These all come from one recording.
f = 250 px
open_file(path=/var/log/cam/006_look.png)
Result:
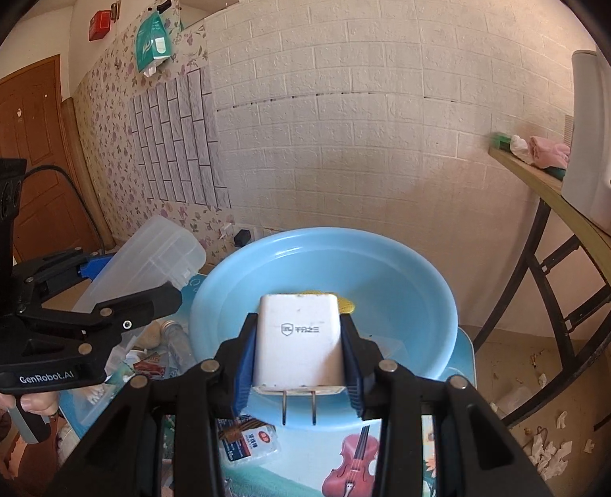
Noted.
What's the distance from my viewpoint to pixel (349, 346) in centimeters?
9.0 cm.
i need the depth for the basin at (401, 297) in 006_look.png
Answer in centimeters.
26.9 cm.
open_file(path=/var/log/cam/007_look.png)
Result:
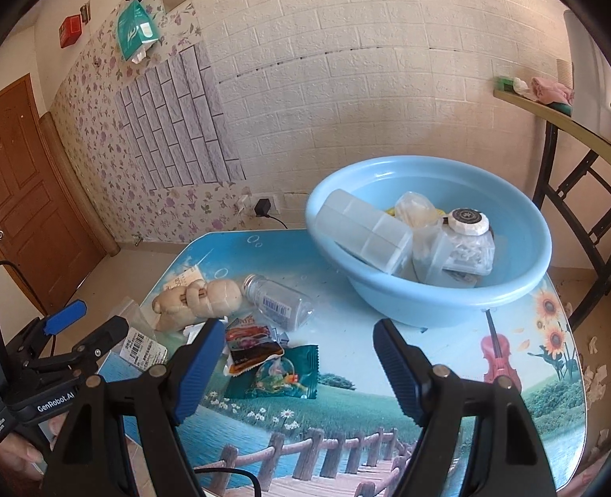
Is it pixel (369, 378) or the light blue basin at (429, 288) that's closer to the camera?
The light blue basin at (429, 288).
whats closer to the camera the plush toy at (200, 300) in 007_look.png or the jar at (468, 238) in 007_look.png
The jar.
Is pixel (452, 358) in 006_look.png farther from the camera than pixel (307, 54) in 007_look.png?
No.
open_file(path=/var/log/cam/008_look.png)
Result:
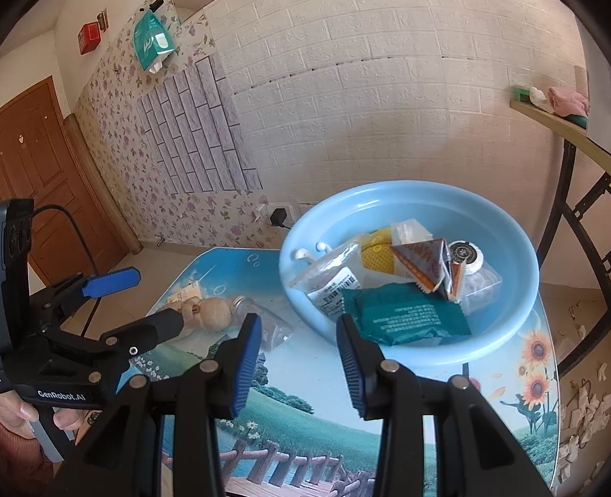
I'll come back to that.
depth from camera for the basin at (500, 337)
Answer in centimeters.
10.9 cm.
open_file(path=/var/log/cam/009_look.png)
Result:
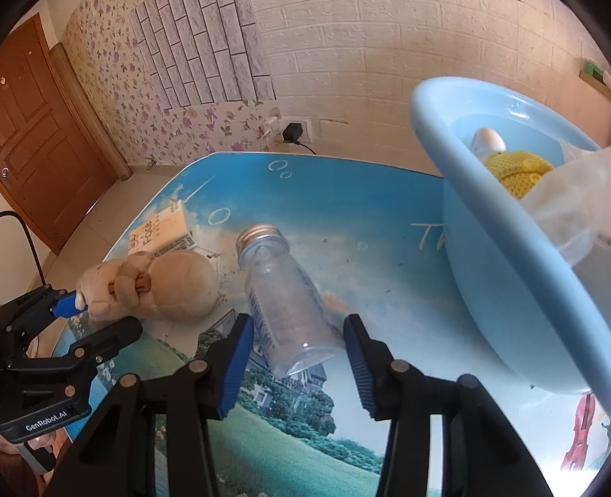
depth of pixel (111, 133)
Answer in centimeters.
127.2 cm.
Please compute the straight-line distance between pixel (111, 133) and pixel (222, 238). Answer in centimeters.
199.8 cm.
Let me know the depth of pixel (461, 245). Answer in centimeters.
9.9 cm.
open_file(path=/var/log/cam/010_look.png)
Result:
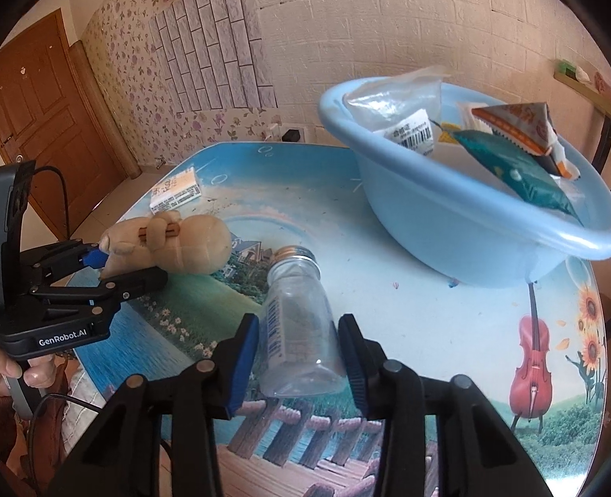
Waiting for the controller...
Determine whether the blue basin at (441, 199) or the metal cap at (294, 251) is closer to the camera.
The blue basin.
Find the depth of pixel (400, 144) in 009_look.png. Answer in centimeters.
63.7 cm.
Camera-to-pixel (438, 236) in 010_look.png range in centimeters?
11.6 cm.
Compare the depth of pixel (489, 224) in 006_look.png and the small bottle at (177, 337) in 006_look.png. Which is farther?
Pixel (489, 224) in 006_look.png.
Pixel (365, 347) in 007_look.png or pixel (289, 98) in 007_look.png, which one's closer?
Pixel (365, 347) in 007_look.png.
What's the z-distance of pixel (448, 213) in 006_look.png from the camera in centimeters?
62.5 cm.
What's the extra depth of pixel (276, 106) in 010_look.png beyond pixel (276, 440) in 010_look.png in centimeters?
69.0 cm.
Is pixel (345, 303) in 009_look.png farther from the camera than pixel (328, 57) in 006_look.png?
No.
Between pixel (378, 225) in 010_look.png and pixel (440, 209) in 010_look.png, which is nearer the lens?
Pixel (440, 209) in 010_look.png.
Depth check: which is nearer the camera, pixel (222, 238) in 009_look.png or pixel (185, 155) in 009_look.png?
Pixel (222, 238) in 009_look.png.
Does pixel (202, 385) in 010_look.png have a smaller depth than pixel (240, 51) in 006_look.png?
Yes.
